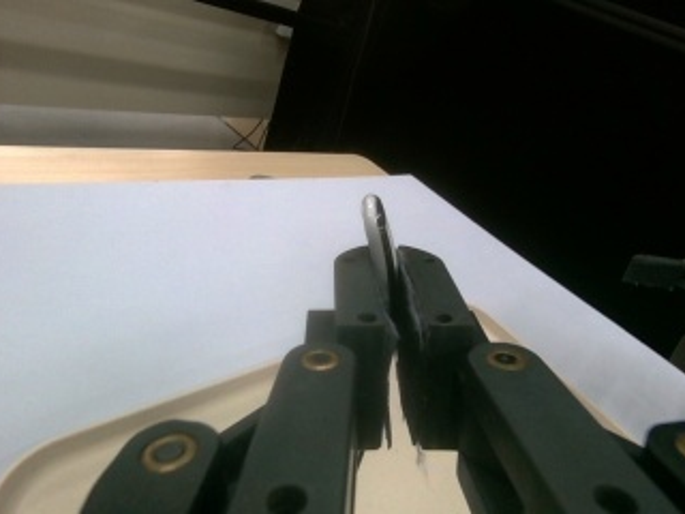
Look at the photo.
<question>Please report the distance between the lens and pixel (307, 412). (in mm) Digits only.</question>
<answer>60</answer>
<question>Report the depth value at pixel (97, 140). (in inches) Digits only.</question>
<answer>56.6</answer>
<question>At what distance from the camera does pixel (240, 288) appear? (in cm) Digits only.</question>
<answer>34.6</answer>
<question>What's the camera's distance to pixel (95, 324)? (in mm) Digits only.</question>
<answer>270</answer>
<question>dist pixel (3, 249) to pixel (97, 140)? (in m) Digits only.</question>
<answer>1.328</answer>
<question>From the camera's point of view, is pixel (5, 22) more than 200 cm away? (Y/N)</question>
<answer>N</answer>
